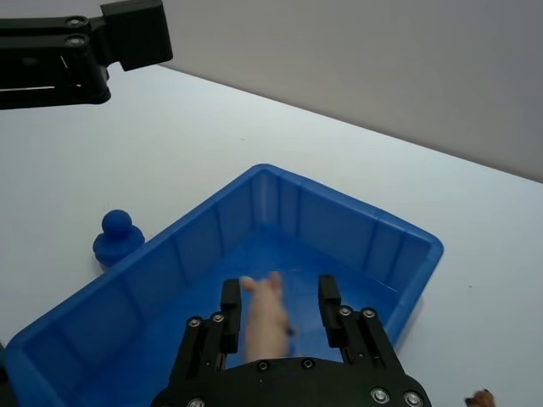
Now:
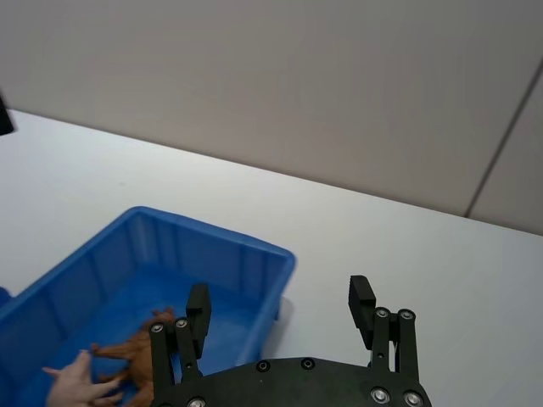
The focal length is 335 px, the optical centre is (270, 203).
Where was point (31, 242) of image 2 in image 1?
[161, 189]
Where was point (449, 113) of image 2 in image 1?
out of view
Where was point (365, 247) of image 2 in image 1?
[521, 243]
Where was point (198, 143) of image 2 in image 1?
[322, 103]
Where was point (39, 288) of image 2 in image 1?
[169, 235]
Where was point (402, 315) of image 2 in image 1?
on the gripper
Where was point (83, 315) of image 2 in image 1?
[203, 267]
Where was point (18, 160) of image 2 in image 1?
[153, 111]
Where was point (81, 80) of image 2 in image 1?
[212, 34]
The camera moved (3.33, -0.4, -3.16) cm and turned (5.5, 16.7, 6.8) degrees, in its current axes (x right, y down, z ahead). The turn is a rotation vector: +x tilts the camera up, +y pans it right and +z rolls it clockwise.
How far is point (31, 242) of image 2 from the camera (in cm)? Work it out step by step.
Match in image 1: (161, 189)
Lens distortion: small
Without the rotation = (161, 189) rotated by (-5.5, -16.7, -6.8) degrees = (38, 243)
Parallax in x = 38 − 31 = 7 px, too small to triangulate
Depth ≈ 39.0 cm
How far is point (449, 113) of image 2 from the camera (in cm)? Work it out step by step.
Match in image 1: out of view, so can't triangulate
Depth ≈ 43.6 cm
